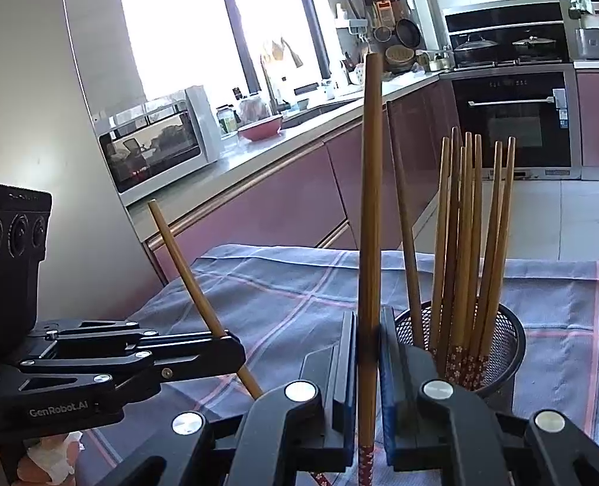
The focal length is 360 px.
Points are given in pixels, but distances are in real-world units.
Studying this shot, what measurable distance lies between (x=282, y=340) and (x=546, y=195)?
2.086 m

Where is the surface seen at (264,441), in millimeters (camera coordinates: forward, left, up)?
(65, 8, -40)

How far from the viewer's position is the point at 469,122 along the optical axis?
2095mm

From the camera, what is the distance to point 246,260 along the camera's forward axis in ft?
1.859

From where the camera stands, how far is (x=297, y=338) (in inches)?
15.08

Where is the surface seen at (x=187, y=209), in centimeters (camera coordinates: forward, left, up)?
(84.1, 27.1, 7.7)

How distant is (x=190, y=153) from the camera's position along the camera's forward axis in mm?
997

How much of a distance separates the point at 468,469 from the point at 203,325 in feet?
1.464

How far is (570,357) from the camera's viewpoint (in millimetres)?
226

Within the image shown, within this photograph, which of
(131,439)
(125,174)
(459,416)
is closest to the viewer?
(459,416)

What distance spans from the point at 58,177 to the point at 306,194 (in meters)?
0.781

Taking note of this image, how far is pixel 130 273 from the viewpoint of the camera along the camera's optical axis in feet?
2.096

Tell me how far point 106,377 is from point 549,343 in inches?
12.53

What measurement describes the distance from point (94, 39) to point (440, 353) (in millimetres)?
1468

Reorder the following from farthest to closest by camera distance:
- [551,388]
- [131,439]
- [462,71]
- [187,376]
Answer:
1. [462,71]
2. [131,439]
3. [551,388]
4. [187,376]

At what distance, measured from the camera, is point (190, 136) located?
983 millimetres

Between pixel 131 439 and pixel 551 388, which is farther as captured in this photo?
pixel 131 439

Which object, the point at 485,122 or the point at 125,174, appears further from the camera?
the point at 485,122

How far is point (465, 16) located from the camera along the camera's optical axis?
2.058 meters

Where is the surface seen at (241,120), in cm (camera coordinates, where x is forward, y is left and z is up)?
(158.8, 28.1, 55.4)

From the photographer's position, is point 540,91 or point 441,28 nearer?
point 540,91

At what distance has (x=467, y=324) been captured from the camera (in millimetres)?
208

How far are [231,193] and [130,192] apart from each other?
11.32 inches
